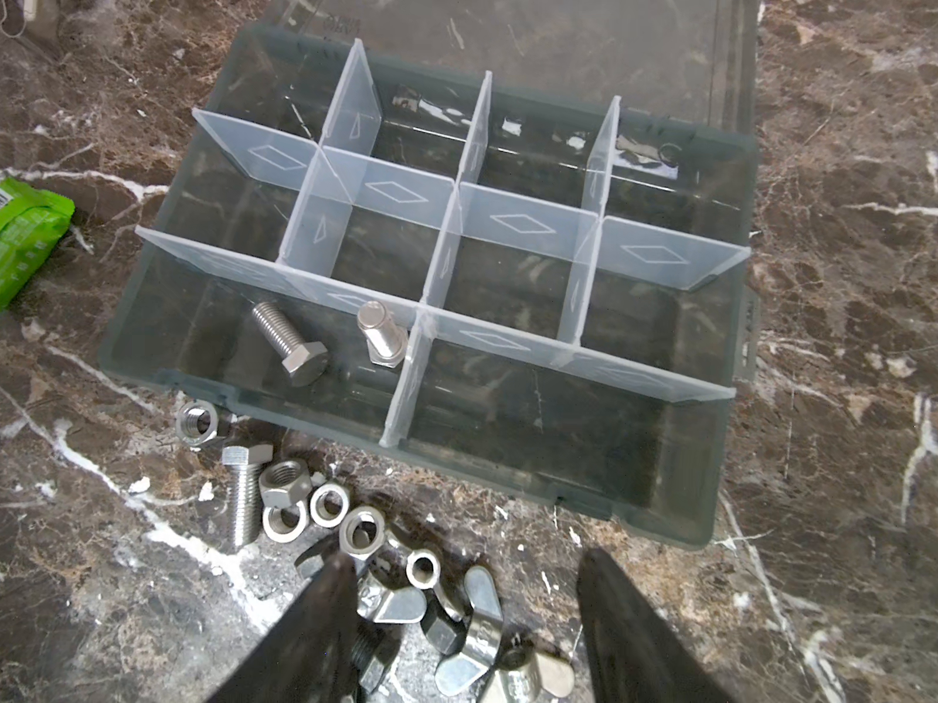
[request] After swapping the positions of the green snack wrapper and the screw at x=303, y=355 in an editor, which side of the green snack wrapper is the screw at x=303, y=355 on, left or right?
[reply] Left
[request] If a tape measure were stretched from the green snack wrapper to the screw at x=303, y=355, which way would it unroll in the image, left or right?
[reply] Right
